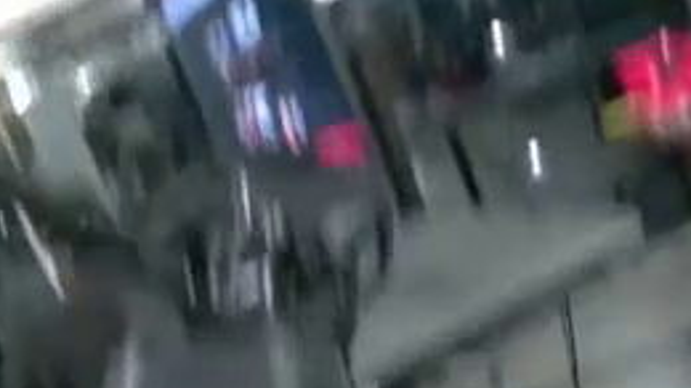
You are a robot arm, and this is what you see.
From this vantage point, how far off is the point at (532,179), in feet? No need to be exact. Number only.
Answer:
13
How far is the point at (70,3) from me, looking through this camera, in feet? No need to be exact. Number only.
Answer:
11
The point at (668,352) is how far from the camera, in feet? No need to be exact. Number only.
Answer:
10
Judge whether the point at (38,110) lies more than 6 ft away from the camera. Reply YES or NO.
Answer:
YES.
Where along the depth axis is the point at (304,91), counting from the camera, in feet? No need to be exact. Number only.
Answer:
4
